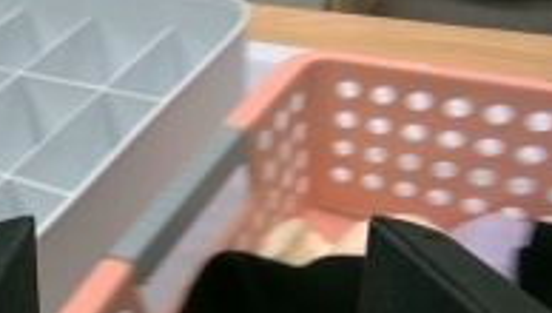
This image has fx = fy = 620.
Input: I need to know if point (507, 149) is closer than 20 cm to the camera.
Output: no
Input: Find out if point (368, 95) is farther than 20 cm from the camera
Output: yes
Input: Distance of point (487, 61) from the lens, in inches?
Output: ~18.6 in
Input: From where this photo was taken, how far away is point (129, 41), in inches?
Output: ~15.6 in
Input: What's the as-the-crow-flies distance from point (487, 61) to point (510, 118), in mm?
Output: ~219 mm
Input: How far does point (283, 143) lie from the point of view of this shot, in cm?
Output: ~27.7 cm
